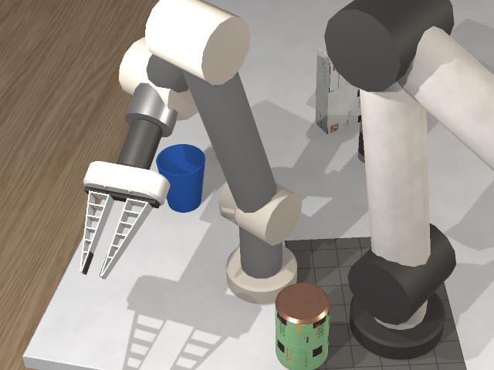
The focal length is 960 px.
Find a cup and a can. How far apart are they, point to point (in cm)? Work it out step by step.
Cup: pixel (183, 185), depth ~ 154.8 cm
Can: pixel (302, 326), depth ~ 127.8 cm
Difference across the image ~ 25.7 cm
Depth difference = 154.8 - 127.8 = 27.0 cm
Straight-line distance = sqrt(difference across the image**2 + depth difference**2) = sqrt(25.7**2 + 27.0**2) = 37.3 cm
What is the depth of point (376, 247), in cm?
128.1
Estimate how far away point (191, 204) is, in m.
1.59
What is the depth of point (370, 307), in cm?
132.9
